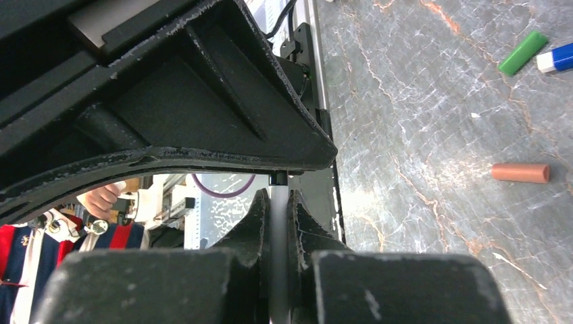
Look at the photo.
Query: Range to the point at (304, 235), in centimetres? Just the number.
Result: 8.7
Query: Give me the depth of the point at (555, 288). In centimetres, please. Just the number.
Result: 18.6
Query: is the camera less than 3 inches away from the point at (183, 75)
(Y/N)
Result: N
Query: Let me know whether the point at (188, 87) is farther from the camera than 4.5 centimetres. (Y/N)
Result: Y
